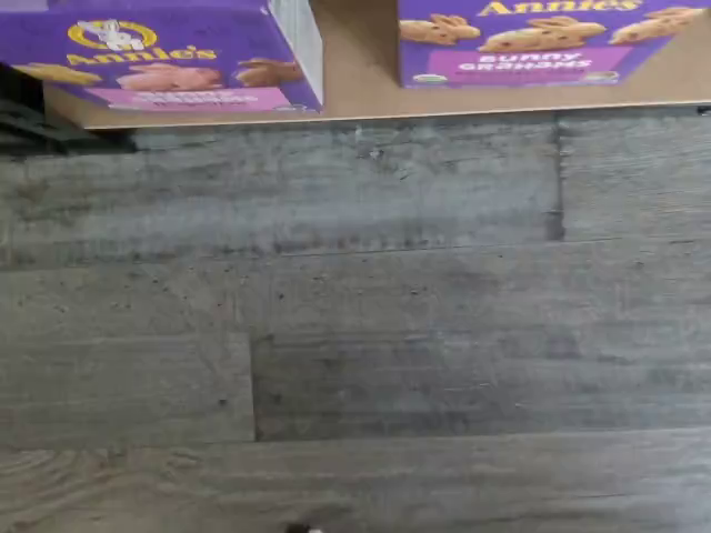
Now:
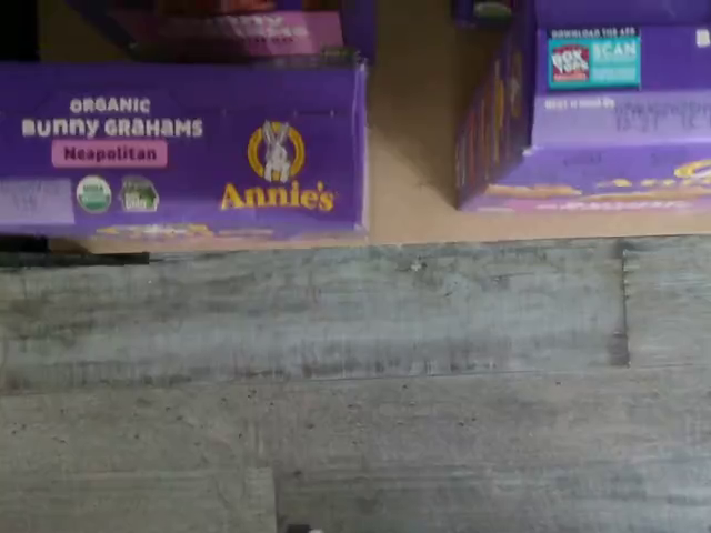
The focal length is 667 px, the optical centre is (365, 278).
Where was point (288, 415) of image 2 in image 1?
[261, 287]
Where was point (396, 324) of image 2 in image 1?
[356, 206]
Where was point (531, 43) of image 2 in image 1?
out of view
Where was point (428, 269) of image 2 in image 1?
[384, 155]
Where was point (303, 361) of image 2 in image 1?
[274, 239]
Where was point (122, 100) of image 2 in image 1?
out of view
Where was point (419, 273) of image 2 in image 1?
[377, 159]
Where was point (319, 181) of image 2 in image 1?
out of view
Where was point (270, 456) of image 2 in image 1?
[246, 323]
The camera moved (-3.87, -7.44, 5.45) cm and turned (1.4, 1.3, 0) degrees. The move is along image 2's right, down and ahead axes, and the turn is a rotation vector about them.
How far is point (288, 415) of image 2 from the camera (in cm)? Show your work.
In image 1: (261, 287)
Lens distortion: small
Corrected for the turn = (261, 287) rotated by (-1.4, -1.3, 0) degrees = (245, 303)
Disparity in y = 303 - 415 = -112 px
Pixels from centre = 303 - 278 = 25 px
Depth = (focal length * move down - pixels from centre * move ahead) / disparity = (667 * (-7.44) - 25 * 5.45) / (-112) = (-4962.48 - 136.25) / (-112) = -5098.73 / (-112) = 45.5 cm
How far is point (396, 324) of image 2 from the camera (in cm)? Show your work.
In image 1: (356, 206)
Lens distortion: small
Corrected for the turn = (356, 206) rotated by (-1.4, -1.3, 0) degrees = (341, 222)
Disparity in y = 222 - 324 = -102 px
Pixels from centre = 222 - 278 = -56 px
Depth = (focal length * move down - pixels from centre * move ahead) / disparity = (667 * (-7.44) - (-56) * 5.45) / (-102) = (-4962.48 - (-305.2)) / (-102) = -4657.28 / (-102) = 45.7 cm
